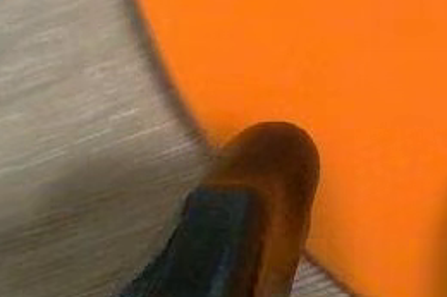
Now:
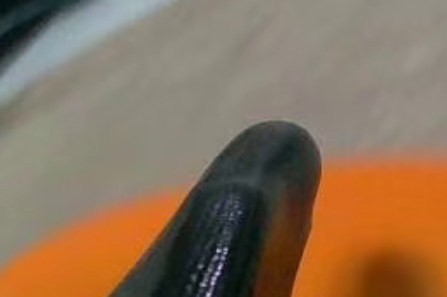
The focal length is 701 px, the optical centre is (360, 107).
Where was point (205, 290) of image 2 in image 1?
on the gripper
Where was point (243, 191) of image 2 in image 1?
on the gripper
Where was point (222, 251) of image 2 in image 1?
on the gripper
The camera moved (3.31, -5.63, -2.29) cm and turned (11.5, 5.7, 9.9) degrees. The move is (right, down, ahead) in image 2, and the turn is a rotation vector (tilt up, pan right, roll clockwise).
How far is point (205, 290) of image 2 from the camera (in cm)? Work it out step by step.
Same point in image 1: it moves with the camera, so can't triangulate
Depth ~ 6.4 cm
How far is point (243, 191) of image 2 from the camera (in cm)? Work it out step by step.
Same point in image 1: it moves with the camera, so can't triangulate
Depth ~ 7.6 cm
